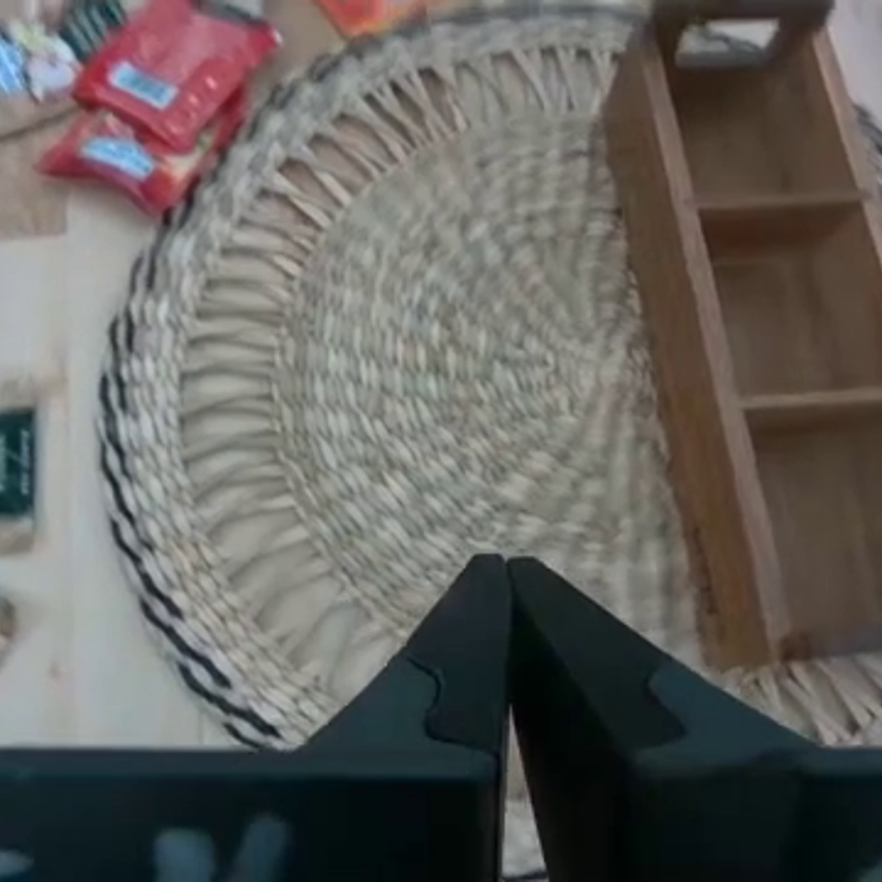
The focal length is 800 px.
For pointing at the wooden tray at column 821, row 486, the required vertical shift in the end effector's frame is down.
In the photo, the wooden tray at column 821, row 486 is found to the right of the gripper.
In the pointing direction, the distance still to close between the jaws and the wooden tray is 179 millimetres.
